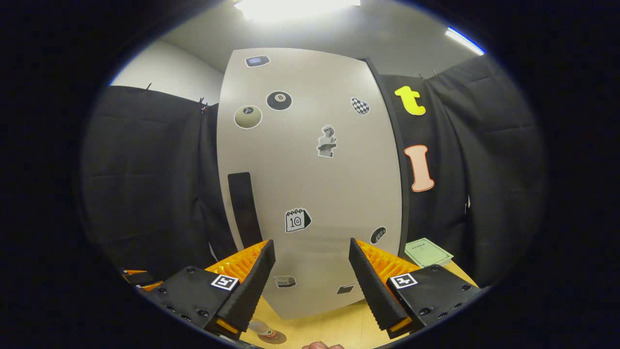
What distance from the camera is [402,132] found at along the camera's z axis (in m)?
0.75

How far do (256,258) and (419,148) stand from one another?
37.59 inches

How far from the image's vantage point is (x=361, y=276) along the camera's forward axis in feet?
0.31

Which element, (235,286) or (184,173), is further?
(184,173)

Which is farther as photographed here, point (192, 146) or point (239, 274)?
point (192, 146)

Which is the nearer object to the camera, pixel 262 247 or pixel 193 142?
pixel 262 247

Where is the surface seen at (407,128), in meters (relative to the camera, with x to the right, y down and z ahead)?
(0.567, -0.330, 0.742)

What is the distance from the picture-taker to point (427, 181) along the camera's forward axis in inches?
27.92

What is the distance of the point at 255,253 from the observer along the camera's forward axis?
0.359ft

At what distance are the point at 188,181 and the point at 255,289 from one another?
2.760 ft

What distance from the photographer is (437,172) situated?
2.262 feet

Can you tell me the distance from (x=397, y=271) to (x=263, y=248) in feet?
0.36

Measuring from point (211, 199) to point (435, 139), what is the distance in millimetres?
1297

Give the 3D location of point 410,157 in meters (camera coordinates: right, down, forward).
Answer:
(0.564, -0.134, 0.740)

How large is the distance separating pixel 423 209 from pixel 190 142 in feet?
4.64

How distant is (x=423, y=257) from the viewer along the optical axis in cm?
43.7

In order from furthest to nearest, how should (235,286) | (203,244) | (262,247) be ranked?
(203,244), (262,247), (235,286)

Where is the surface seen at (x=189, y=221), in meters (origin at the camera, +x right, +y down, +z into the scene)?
(-0.638, 0.256, 0.601)

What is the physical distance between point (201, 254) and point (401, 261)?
0.93 meters

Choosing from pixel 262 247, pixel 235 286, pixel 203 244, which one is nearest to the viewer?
pixel 235 286

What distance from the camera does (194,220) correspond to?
0.61 metres

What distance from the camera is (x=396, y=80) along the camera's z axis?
29.03 inches

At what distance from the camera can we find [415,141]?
2.399ft
